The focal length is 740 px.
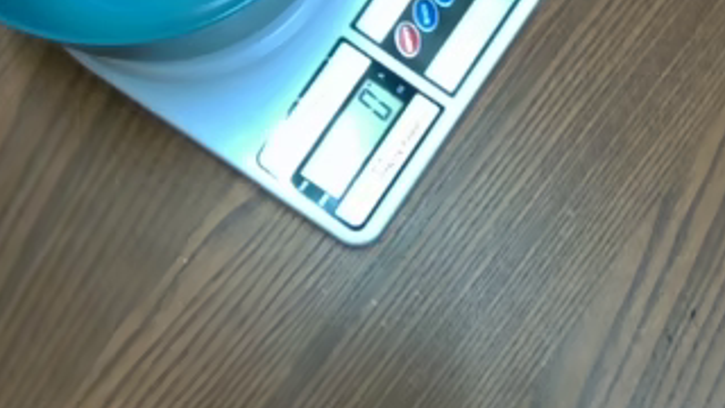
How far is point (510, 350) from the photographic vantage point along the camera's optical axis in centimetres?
32.2

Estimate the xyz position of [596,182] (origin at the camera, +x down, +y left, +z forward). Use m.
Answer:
(-0.010, -0.108, 0.332)

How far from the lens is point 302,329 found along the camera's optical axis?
32.8cm

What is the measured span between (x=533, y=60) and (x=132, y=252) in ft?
0.669

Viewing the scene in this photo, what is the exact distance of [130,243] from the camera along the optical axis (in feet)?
1.108

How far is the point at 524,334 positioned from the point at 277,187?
0.126 m

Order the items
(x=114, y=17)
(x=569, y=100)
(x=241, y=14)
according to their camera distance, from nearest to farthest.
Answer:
1. (x=241, y=14)
2. (x=114, y=17)
3. (x=569, y=100)

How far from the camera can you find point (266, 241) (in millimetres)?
335

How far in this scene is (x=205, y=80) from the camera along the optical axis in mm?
322

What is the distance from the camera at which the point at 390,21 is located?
0.328 m

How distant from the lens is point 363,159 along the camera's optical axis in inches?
12.67

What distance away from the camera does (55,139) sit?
34.7cm

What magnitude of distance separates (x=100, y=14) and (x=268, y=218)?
11.0 centimetres

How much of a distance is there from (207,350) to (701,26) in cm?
27.4

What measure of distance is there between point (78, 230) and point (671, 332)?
271 mm

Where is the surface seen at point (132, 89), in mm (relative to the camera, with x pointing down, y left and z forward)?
(-49, 98, 325)

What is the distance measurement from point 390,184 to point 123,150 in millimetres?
125

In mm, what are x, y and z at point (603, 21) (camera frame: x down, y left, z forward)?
(-86, -115, 345)

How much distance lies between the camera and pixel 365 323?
0.327 m

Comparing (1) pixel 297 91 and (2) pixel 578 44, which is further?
(2) pixel 578 44

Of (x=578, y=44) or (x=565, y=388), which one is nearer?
(x=565, y=388)

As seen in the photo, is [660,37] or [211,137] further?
[660,37]

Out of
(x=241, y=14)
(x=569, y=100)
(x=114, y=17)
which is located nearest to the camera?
(x=241, y=14)
